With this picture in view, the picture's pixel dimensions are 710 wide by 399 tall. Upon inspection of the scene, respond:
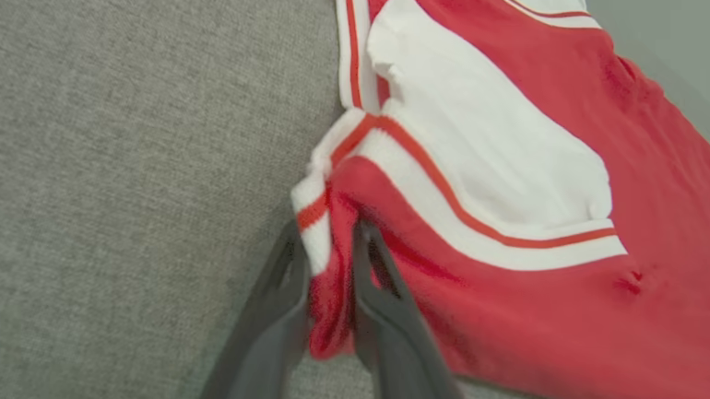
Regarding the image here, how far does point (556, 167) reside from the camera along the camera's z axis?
0.21 metres

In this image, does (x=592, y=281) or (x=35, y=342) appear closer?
(x=35, y=342)

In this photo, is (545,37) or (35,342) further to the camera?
(545,37)

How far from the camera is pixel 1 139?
101mm

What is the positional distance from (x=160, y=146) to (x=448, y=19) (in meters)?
0.16

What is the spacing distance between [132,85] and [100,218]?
0.134 feet

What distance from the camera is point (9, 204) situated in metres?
0.10

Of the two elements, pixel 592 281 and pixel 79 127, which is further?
pixel 592 281

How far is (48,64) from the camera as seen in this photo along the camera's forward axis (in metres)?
0.11

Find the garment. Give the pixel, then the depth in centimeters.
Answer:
(556, 279), 18.6 centimeters

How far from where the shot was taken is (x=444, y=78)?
192 millimetres

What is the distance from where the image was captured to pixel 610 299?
0.21m

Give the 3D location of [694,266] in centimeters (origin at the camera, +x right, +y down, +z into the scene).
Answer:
(20.1, 4.0, 27.7)

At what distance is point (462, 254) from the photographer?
15.2 cm

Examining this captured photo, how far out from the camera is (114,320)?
103 millimetres

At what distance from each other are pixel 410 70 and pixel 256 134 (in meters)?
0.07

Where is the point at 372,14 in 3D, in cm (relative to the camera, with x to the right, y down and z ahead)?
(0.7, -7.7, 18.8)

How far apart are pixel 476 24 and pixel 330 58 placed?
0.344 feet
